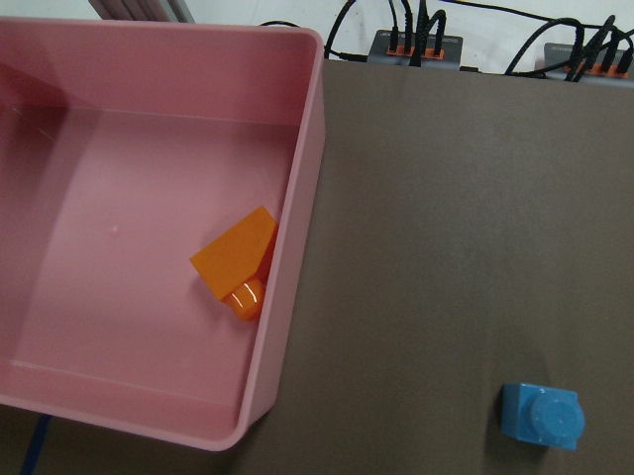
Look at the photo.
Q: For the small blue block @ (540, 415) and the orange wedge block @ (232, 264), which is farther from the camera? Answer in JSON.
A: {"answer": "orange wedge block"}
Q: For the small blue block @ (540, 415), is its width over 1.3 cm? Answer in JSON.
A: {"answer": true}
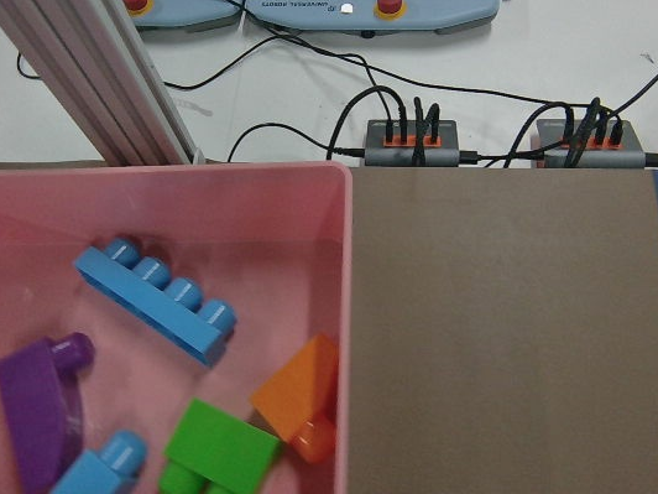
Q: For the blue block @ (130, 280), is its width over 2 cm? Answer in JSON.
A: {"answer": true}
